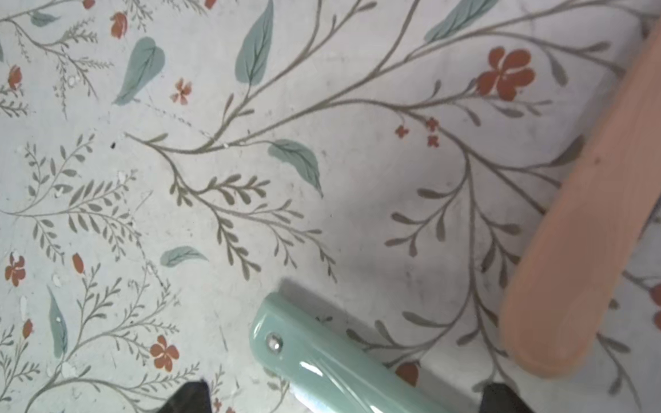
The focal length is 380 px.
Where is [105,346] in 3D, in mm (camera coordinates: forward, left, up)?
(182, 102, -59)

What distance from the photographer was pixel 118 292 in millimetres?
178

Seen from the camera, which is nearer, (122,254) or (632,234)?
(632,234)

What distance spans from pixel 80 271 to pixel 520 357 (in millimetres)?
190

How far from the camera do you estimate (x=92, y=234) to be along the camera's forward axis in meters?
0.185

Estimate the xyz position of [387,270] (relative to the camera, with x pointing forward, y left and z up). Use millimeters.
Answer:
(129, -19, -20)

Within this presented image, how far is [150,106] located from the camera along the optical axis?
0.560 ft

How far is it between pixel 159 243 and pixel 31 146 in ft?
0.323

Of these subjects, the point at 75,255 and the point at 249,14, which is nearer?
the point at 249,14

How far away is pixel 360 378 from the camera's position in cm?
12.6

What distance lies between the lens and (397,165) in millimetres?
127

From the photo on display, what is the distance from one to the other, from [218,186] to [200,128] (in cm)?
2.4

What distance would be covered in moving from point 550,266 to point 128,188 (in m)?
0.168

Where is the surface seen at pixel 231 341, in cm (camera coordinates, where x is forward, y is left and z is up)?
(15.4, 3.9, -4.9)

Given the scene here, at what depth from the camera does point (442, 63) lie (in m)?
0.121

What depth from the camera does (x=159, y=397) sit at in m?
0.169

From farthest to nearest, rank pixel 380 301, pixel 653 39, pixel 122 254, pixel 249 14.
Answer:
pixel 122 254, pixel 249 14, pixel 380 301, pixel 653 39

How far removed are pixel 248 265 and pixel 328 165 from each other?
0.159 feet

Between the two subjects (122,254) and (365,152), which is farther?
(122,254)

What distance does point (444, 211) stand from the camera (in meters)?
0.121

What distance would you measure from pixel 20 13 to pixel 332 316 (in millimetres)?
224

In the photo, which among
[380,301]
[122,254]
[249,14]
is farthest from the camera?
[122,254]

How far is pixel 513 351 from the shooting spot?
0.104 m
